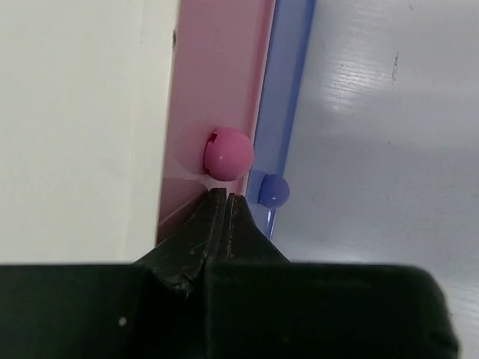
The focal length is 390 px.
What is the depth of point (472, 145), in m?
0.219
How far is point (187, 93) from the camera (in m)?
0.116
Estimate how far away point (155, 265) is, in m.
0.078
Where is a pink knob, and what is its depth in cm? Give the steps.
Position in the image: (228, 157)
Edges: (228, 128), (228, 180)
Size in the image = 180 - 128 = 52 px
Actual size ≈ 1.8 cm
Distance = focal length * actual size / size in the image = 390 * 1.8 / 52 = 13.5 cm
